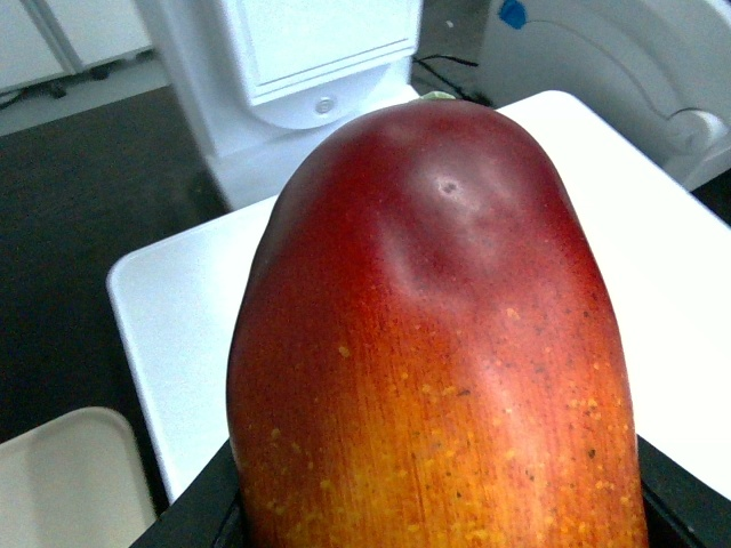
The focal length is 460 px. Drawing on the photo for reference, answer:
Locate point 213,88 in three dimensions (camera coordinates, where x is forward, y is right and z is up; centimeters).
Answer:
(25.2, -9.1, 10.9)

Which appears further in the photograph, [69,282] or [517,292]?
[69,282]

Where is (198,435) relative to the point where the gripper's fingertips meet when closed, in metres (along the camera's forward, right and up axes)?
(0.110, -0.091, -0.047)

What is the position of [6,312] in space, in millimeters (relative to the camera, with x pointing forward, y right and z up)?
(338, -276, -21)

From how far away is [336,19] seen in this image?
250mm

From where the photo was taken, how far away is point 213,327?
0.239m

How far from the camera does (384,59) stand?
0.947 ft

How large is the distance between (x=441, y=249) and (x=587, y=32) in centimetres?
33.0

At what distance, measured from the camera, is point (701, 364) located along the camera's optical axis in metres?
0.234

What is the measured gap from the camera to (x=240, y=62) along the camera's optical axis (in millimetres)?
243

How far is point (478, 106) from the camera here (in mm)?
82

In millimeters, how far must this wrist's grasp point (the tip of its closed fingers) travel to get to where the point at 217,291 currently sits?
179

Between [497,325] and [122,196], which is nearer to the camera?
[497,325]

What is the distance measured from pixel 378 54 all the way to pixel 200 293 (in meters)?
0.180

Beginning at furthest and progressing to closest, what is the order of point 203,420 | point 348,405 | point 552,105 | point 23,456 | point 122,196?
point 122,196 > point 552,105 > point 23,456 > point 203,420 > point 348,405

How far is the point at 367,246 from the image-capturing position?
0.211 feet

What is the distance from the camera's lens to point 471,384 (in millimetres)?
58

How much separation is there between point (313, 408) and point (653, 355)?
23.3 cm

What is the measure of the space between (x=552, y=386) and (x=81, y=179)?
463 millimetres

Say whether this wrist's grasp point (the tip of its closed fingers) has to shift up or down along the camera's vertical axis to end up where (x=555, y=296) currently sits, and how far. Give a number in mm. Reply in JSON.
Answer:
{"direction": "up", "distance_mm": 21}

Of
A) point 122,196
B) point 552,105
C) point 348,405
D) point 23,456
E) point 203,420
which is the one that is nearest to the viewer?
point 348,405

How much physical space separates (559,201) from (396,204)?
0.027 m

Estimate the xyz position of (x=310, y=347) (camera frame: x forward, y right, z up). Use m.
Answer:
(0.062, -0.009, -0.009)

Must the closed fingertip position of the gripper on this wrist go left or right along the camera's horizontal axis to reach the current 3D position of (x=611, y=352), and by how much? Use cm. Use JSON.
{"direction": "right", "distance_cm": 2.5}

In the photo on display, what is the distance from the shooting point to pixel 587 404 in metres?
0.060

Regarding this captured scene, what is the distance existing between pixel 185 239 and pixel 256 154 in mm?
88

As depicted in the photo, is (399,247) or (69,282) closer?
(399,247)
